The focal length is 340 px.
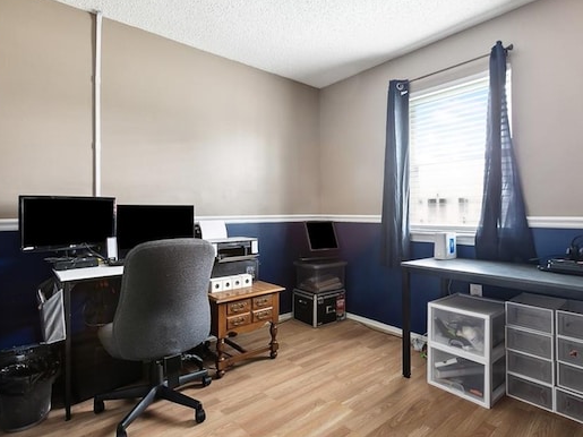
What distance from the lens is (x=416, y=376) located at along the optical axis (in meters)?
2.36

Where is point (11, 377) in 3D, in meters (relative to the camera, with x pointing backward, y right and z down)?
(-1.79, -1.50, 0.85)

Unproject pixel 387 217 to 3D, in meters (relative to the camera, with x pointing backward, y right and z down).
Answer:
(-3.12, 0.90, 0.00)

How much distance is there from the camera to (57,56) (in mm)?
2413

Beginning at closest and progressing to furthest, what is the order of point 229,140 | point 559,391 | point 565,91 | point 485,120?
point 559,391, point 565,91, point 485,120, point 229,140

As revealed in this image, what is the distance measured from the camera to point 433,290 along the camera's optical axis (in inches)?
114

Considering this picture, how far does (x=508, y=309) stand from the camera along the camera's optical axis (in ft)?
6.87

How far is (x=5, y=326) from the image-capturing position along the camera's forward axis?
2158mm

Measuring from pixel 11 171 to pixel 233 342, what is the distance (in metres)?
2.05

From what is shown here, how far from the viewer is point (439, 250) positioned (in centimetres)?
260

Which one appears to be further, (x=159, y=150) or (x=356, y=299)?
(x=356, y=299)

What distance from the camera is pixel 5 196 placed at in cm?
219

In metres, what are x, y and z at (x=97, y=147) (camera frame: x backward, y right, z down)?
(-2.53, -1.44, -0.53)

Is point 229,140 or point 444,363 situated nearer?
point 444,363

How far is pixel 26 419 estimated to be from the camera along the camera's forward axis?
1.81m

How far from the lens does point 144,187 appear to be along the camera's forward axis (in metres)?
2.77

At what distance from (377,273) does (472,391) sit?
1.43 meters

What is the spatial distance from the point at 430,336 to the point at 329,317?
1.34 meters

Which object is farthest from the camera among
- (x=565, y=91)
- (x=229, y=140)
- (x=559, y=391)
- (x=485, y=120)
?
(x=229, y=140)

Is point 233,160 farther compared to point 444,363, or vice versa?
point 233,160

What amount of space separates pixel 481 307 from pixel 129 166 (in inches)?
109

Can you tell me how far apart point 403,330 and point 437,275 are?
47cm

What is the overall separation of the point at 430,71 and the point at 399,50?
37 centimetres
